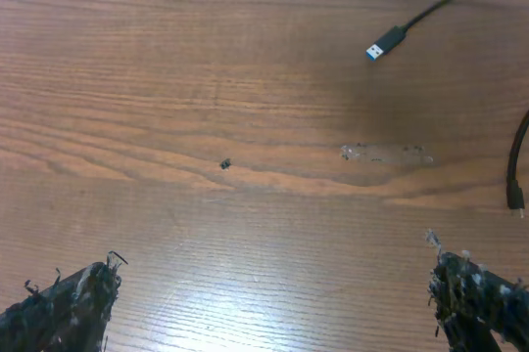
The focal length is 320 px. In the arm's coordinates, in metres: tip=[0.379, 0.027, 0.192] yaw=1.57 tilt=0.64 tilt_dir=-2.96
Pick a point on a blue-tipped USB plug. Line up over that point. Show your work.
Blue-tipped USB plug: pixel (383, 46)
Where the gripper would land: (294, 256)
Error right in the picture ≈ 0.085 m
Error up in the picture ≈ 0.194 m
Picture right, in the arm's axes = (cos(yaw), sin(yaw)) = (cos(1.57), sin(1.57)) = (0.001, 1.000)
Picture up, in the arm's axes = (-sin(yaw), cos(yaw)) = (-1.000, 0.001)
Move = error right × picture right + error up × picture up = 0.085 × (0.001, 1.000) + 0.194 × (-1.000, 0.001) = (-0.194, 0.085) m
Target = tip + move = (0.379, 0.027) + (-0.194, 0.085) = (0.185, 0.112) m
Length of the move = √((-0.194)² + 0.085²) = 0.212 m
Lined up before the move (within 0.02 m)? 0.212 ≥ 0.02, so no
